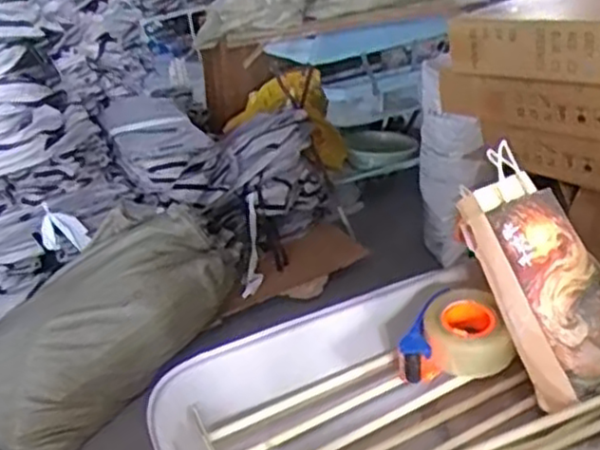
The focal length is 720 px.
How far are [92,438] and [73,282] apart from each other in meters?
0.506

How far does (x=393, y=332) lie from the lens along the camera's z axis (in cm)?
109.8

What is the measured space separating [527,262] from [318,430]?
0.362 meters

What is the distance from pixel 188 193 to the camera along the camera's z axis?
2.649 meters

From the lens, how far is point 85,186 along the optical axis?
8.611ft

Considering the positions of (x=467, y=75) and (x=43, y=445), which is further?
(x=43, y=445)

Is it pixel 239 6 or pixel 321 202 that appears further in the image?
pixel 321 202

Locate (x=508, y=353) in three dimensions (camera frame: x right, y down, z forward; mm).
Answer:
(290, 179, 999)

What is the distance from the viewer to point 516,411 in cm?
99.9

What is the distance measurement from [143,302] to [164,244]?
201 millimetres

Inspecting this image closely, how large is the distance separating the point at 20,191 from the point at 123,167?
37.1 cm

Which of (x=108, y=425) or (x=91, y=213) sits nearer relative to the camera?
(x=108, y=425)

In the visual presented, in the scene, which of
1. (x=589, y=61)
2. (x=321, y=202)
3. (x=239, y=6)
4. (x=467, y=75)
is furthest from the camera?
(x=321, y=202)

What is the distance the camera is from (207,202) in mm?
2647

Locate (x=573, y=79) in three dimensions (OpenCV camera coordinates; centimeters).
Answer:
(49.7, -26.4, 129.7)

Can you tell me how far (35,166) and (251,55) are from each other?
87.0cm

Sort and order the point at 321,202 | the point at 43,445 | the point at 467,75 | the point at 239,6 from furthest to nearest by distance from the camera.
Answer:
the point at 321,202 → the point at 239,6 → the point at 43,445 → the point at 467,75

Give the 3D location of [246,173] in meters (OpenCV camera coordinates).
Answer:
(-0.200, -0.193, 2.706)

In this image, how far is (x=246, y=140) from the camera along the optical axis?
9.023ft

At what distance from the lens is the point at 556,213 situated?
1.000m

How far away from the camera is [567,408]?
2.997 feet

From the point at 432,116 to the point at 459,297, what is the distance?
1724 millimetres

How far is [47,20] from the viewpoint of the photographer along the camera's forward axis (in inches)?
105.08
